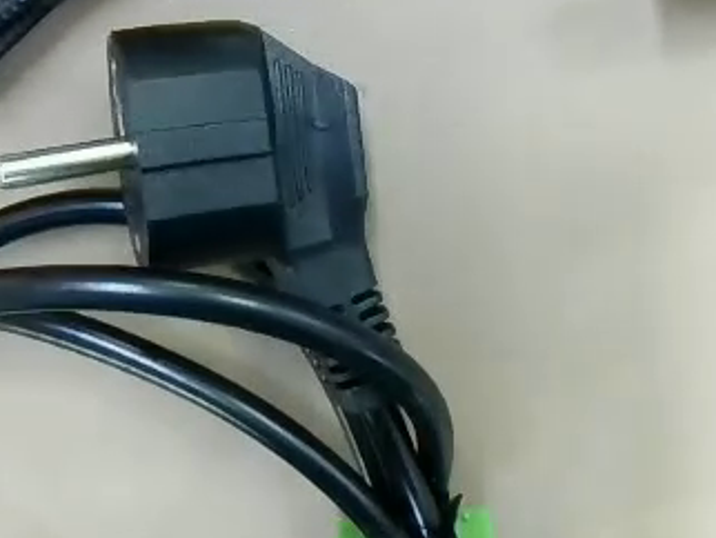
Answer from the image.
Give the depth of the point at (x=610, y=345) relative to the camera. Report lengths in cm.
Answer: about 14.6 cm
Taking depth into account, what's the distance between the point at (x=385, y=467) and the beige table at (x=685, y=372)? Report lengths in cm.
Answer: about 6.3 cm
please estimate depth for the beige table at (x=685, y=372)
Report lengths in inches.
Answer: about 5.8 in
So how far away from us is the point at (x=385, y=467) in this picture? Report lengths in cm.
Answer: about 13.0 cm
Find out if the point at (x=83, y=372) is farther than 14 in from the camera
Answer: no
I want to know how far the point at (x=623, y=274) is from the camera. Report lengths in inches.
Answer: about 5.6 in
